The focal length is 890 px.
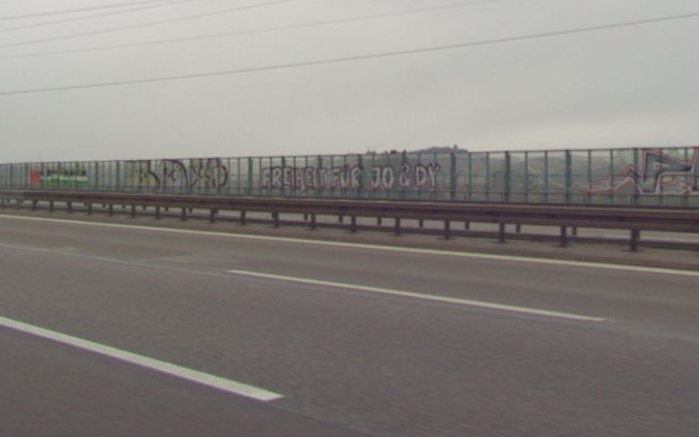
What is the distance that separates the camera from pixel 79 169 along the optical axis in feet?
245

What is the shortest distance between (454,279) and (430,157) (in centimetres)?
3345

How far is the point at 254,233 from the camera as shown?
19606 mm

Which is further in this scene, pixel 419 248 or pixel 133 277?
pixel 419 248

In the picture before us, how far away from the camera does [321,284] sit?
1101cm

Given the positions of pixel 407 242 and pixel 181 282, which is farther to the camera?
pixel 407 242

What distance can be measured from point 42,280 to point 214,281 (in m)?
2.48

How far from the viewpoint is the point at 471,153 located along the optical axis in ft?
139

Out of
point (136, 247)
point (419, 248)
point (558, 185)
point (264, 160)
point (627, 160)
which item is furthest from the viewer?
point (264, 160)

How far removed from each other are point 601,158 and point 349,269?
2647 centimetres

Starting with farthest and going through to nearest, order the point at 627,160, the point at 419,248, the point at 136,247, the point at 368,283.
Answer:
the point at 627,160 → the point at 136,247 → the point at 419,248 → the point at 368,283

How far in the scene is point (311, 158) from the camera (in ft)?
169

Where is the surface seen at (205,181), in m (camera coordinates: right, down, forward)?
(-9.33, -2.42, 59.94)

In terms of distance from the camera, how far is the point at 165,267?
13.5 metres

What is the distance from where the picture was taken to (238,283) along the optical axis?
452 inches

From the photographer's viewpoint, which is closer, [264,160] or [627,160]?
[627,160]

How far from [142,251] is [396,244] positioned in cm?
447

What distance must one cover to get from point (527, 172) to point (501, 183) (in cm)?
167

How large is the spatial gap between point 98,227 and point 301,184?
28872 mm

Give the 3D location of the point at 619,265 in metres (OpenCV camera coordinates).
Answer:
(3.88, 0.66, 12.56)

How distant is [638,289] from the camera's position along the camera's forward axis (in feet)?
33.2

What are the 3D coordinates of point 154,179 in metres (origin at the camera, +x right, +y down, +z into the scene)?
(-13.61, -2.77, 65.11)

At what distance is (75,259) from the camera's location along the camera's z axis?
598 inches
